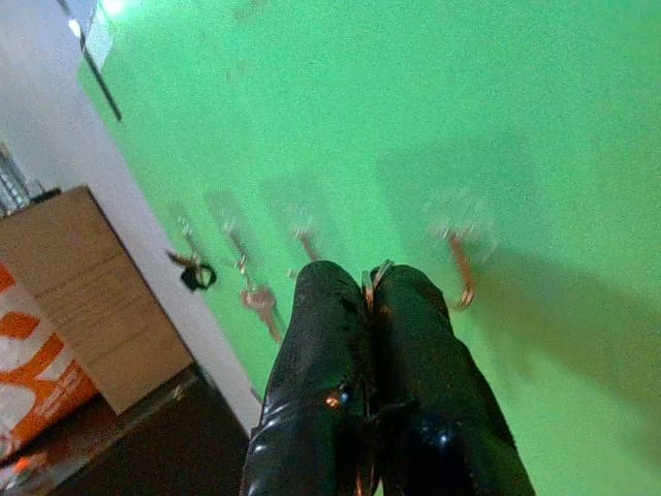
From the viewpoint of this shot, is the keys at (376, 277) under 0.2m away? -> yes
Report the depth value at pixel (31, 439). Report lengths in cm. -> 81.4cm
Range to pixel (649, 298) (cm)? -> 9.1cm
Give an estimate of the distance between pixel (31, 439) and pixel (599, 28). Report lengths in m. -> 1.059m
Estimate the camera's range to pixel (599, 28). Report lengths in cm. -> 7.5cm
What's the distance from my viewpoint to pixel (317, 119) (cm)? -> 15.1cm
